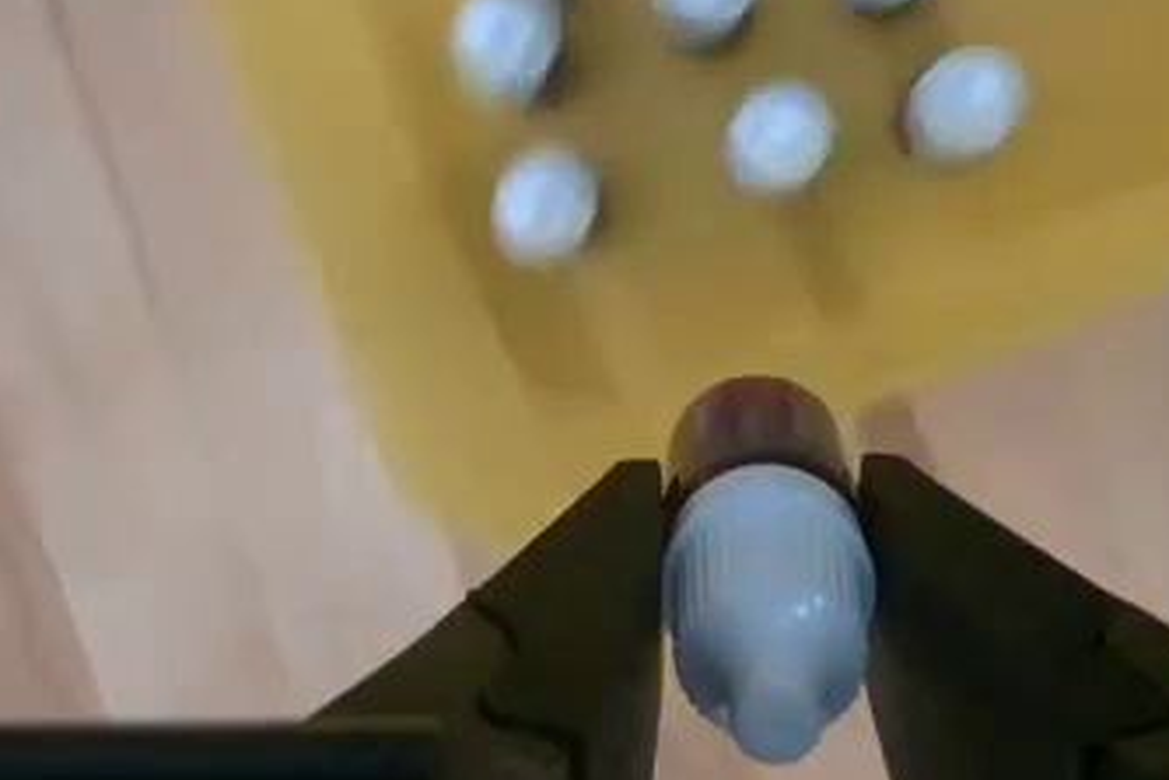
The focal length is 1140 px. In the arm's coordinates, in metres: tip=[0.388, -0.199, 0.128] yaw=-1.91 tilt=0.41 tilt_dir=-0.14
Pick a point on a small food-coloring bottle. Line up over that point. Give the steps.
Small food-coloring bottle: at (764, 596)
Where the gripper would land: (772, 516)
Gap right in the image ≈ 0.000 m
Gap up in the image ≈ -0.002 m
Image right, in the arm's axes = (cos(yaw), sin(yaw)) = (cos(-1.91), sin(-1.91)) = (-0.333, -0.943)
Image up, in the arm's axes = (-sin(yaw), cos(yaw)) = (0.943, -0.333)
Move = gap right · image right + gap up · image up = 0.000 · (-0.333, -0.943) + (-0.002) · (0.943, -0.333) = (-0.002, 0.001) m
New position = tip + move = (0.388, -0.199) + (-0.002, 0.001) = (0.386, -0.198) m
Length of the move = √((-0.002)² + 0.001²) = 0.002 m
Already lined up (within 0.02 m)? 0.002 < 0.02, so yes
